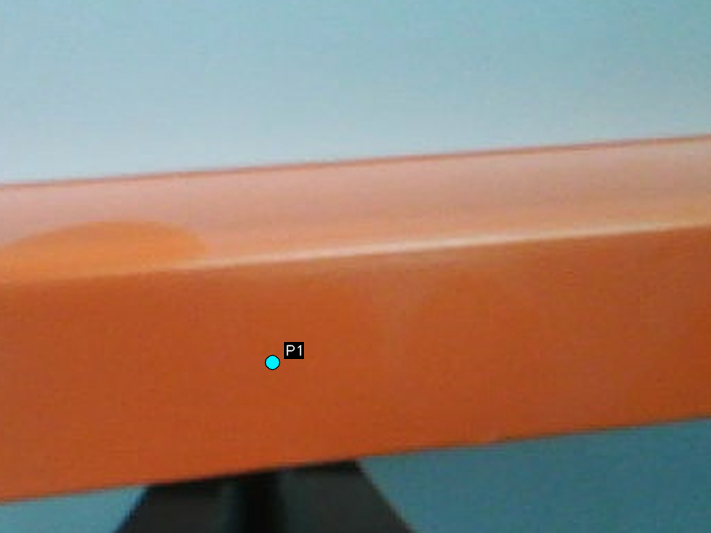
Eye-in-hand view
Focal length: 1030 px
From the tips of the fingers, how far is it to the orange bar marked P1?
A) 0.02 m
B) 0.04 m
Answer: B
